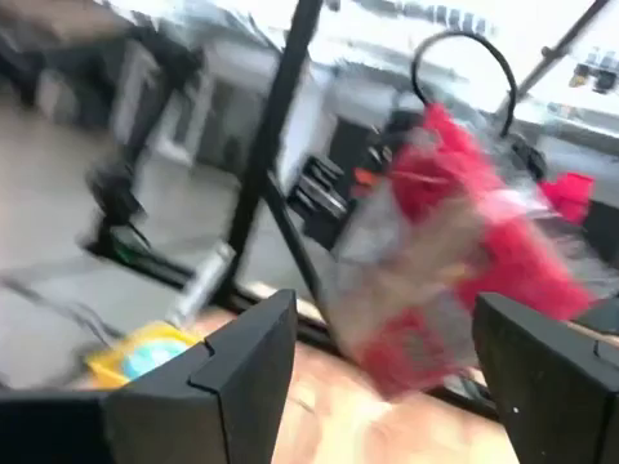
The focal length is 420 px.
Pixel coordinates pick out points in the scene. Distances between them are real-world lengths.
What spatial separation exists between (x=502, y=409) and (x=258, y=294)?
71.6 cm

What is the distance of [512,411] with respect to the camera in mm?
82

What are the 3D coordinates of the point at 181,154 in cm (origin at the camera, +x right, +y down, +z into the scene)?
(-156.8, -96.2, 526.7)

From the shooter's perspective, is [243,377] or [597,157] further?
[597,157]

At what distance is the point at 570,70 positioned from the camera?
3.61 meters

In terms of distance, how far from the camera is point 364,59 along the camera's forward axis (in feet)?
15.28

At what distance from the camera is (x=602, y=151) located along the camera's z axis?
4044mm

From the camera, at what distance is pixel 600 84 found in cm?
356.4

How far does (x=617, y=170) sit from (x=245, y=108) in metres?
4.18

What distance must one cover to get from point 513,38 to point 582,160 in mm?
1700

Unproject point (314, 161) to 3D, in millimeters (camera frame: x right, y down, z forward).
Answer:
(5, -62, 367)

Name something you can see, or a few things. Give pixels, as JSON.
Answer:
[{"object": "blurred red packet", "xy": [463, 279]}]

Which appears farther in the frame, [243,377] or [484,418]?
[484,418]

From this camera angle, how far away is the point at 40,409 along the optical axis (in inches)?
1.45

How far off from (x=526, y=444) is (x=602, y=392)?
0.090 ft

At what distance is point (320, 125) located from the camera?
4954 mm

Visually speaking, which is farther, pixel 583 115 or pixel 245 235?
pixel 583 115

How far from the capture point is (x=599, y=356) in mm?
64
